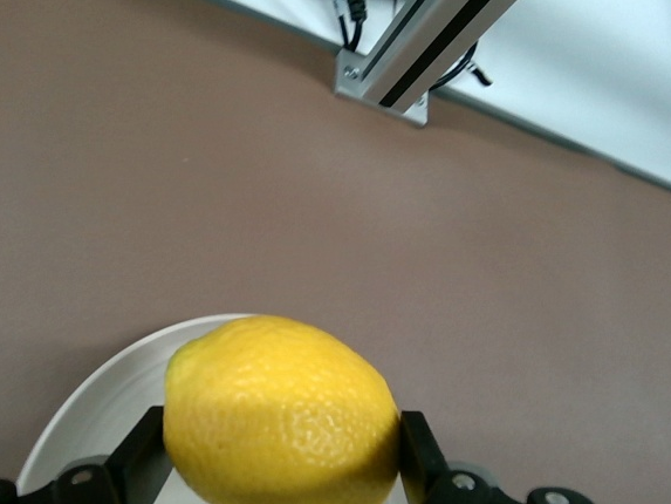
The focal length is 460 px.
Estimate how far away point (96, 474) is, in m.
0.110
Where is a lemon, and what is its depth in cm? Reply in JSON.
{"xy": [281, 422], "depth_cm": 11.4}
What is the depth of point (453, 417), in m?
0.300
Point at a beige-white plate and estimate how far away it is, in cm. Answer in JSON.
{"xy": [107, 404], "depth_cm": 21.0}
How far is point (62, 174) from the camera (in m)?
0.247
